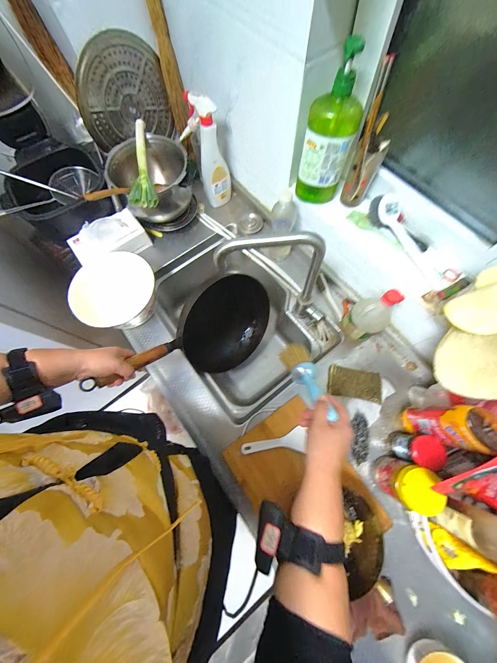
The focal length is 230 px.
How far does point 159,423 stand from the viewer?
469 mm

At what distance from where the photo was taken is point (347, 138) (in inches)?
18.68

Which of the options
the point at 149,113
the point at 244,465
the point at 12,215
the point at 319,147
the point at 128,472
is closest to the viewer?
the point at 128,472

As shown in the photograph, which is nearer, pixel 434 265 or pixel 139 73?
pixel 434 265

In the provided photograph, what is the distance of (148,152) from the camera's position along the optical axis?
0.71m

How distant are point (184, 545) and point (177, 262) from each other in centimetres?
72.8

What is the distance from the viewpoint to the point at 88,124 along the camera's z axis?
0.65 metres

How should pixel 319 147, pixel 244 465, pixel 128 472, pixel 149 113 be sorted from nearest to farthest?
1. pixel 128 472
2. pixel 319 147
3. pixel 244 465
4. pixel 149 113

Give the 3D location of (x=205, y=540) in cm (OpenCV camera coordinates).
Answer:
(-6.3, 31.0, 34.7)

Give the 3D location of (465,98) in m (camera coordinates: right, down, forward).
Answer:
(0.454, -0.488, 0.492)

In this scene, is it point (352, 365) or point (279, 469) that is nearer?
point (279, 469)

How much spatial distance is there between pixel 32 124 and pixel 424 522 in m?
1.45

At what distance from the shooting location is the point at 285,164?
2.703ft

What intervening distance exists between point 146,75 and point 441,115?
0.78 m

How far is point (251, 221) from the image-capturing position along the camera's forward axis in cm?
81.4

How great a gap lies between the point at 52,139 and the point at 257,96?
0.63 meters

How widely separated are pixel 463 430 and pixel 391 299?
25.9cm

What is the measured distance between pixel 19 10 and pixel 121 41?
0.28 meters

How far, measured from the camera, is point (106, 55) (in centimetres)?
57.7

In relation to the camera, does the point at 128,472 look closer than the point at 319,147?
Yes

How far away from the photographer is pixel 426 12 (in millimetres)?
390

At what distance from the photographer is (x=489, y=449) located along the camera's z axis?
38.7cm

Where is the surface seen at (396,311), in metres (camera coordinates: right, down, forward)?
(0.366, -0.050, 0.578)
